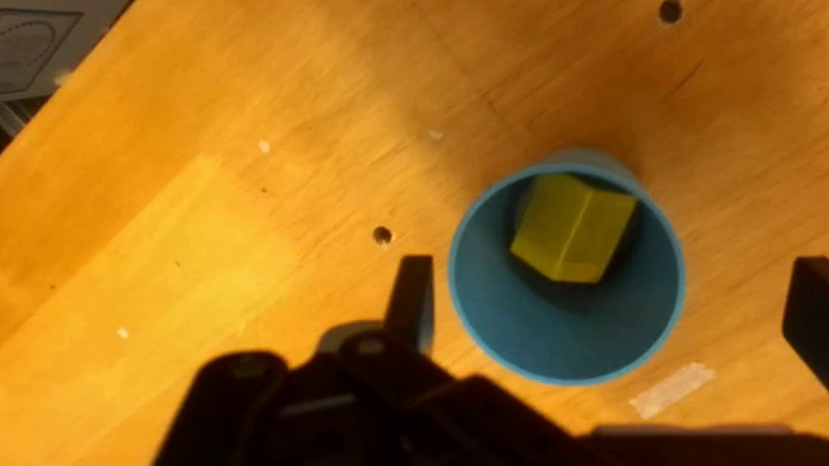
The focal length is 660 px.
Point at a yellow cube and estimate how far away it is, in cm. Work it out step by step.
Position in the image: (577, 213)
Edges: (523, 213), (617, 247)
Size in pixels = √((617 − 523)² + (247 − 213)²) = 100 px
Actual size ≈ 3.7 cm
Depth = focal length × actual size / size in pixels = 660 × 3.7 / 100 = 24.4 cm
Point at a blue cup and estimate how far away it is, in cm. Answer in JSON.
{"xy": [573, 335], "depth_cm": 23.1}
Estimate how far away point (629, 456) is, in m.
0.089
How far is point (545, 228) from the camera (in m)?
0.242
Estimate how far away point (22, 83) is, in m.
1.016
